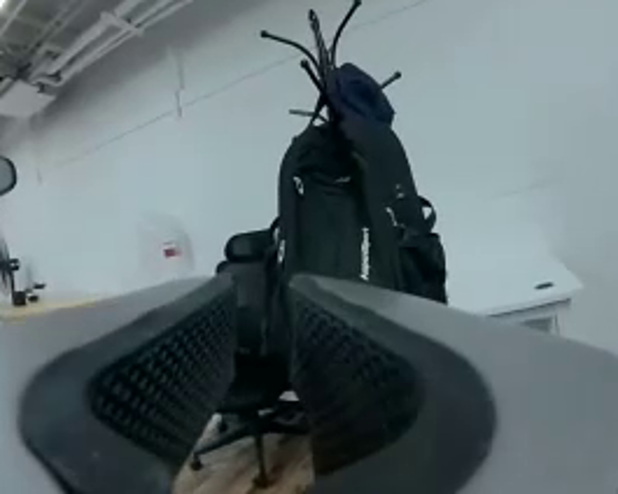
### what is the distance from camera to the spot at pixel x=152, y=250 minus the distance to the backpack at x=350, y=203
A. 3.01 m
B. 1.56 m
B

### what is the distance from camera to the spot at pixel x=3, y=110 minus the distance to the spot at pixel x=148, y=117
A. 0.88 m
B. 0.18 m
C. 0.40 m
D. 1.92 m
C

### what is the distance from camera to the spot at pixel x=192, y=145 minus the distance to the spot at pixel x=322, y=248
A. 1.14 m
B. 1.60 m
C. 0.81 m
B

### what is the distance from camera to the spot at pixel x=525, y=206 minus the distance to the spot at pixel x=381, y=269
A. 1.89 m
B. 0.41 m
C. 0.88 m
C

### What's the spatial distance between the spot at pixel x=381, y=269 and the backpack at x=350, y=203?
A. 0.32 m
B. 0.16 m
B

